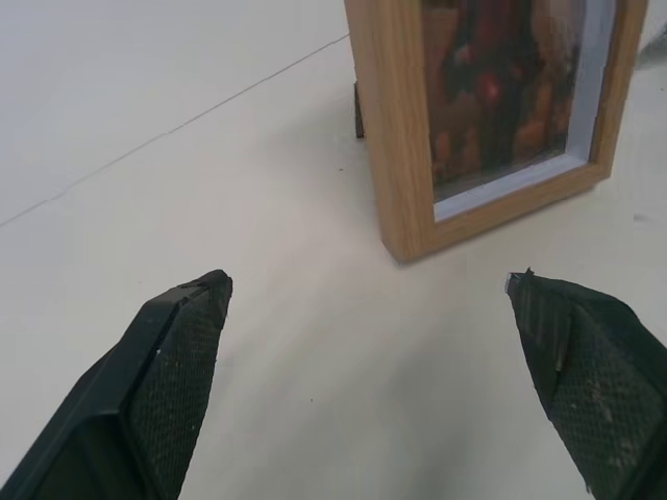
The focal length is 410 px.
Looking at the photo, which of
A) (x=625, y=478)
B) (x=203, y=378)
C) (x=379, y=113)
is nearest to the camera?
(x=625, y=478)

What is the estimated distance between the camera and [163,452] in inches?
2.58

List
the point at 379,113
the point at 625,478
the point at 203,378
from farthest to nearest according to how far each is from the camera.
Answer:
1. the point at 379,113
2. the point at 203,378
3. the point at 625,478

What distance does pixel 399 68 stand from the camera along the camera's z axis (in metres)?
0.13

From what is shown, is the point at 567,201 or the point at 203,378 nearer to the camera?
the point at 203,378

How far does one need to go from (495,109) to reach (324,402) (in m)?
0.13

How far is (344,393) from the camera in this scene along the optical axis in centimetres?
14.0

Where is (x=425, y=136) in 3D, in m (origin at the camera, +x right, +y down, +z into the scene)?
(0.034, -0.042, 0.150)

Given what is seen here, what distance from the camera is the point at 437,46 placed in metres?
0.14

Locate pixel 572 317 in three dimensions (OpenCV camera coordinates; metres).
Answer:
(0.044, 0.012, 0.075)

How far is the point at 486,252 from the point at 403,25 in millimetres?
99

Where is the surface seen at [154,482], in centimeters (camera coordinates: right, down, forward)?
(-2.8, 3.6, 6.4)

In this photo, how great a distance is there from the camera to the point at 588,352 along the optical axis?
70mm

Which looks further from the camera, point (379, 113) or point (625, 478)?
point (379, 113)

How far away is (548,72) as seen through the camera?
16.9 cm

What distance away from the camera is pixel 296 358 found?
0.15 metres

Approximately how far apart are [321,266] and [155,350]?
0.390 feet

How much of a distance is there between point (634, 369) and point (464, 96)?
0.13 meters

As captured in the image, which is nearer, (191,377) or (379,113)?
(191,377)

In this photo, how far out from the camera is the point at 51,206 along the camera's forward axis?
9.63 inches

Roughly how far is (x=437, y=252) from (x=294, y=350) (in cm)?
7.5

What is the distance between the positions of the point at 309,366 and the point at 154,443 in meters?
0.09

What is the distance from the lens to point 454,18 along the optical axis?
0.464 feet
